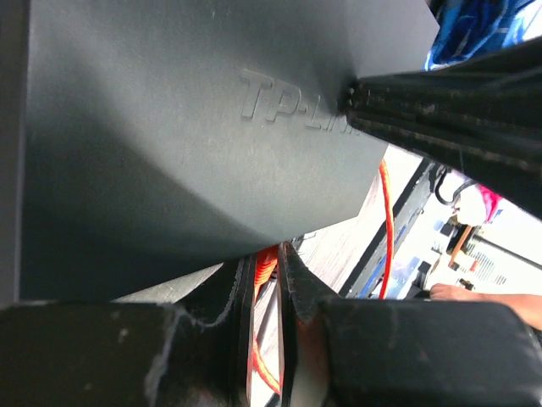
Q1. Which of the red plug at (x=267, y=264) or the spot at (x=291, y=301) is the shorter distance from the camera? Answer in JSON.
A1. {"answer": "spot at (x=291, y=301)"}

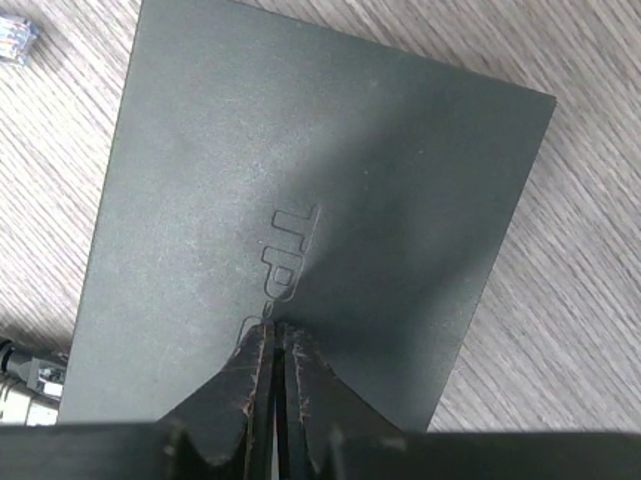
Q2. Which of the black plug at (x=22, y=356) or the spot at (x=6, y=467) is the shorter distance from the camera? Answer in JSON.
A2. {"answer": "spot at (x=6, y=467)"}

